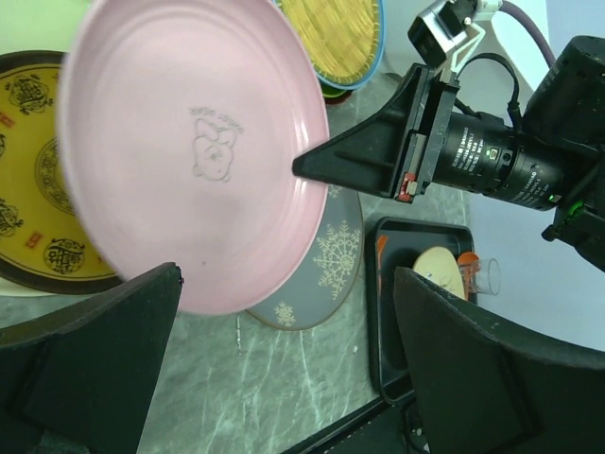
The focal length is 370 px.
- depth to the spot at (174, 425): 28.7 centimeters.
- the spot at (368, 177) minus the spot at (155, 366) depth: 16.3 centimeters.
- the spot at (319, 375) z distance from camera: 40.7 centimeters.
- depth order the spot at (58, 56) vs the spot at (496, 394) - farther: The spot at (58, 56).
